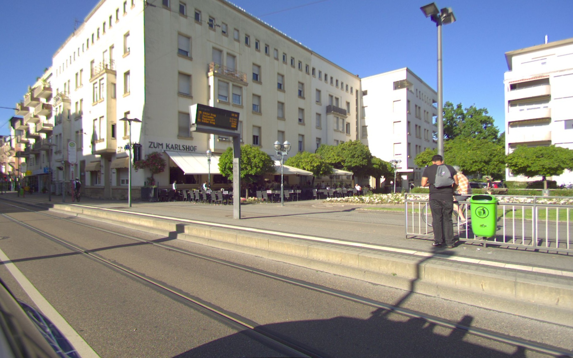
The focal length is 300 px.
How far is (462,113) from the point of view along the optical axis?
68993 mm

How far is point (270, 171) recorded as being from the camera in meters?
23.0

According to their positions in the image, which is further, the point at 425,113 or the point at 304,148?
the point at 425,113

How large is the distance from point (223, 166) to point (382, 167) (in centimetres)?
2103

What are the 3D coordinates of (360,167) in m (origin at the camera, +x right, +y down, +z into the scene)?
(8.78, -1.18, 33.47)

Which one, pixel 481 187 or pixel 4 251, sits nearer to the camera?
pixel 4 251

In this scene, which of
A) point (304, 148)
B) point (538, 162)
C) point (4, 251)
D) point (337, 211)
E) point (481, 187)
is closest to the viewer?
point (4, 251)

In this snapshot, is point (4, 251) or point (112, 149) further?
point (112, 149)

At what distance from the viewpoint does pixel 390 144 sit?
154ft

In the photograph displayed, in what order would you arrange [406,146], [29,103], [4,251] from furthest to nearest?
[29,103] > [406,146] > [4,251]

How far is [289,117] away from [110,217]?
27.1 m

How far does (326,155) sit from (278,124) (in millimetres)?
6748

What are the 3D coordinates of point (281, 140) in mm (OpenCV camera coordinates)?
(-18, -4378, 35380)

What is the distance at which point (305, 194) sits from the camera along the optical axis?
26.3 metres

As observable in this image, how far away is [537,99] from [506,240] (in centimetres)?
4421

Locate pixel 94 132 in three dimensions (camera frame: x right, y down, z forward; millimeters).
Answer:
(-17743, -4148, 28128)

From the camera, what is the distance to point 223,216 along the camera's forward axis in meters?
11.4

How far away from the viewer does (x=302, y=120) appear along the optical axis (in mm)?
38383

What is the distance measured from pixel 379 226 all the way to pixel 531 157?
25.8 meters

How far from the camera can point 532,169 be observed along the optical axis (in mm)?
26015

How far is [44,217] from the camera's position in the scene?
14464 mm

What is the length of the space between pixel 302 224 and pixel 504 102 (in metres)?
44.7

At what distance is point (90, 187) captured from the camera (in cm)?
3043
